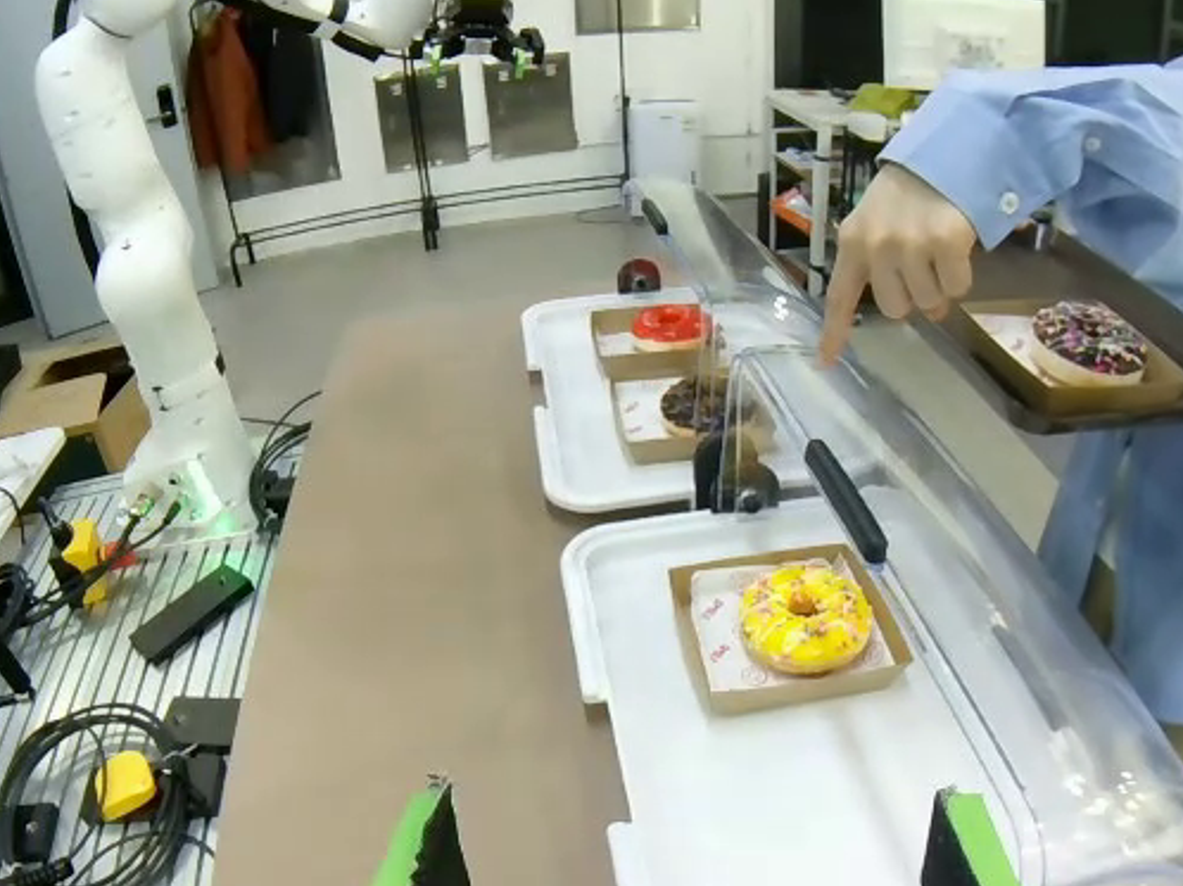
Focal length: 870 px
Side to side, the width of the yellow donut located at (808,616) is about 9.0 centimeters.
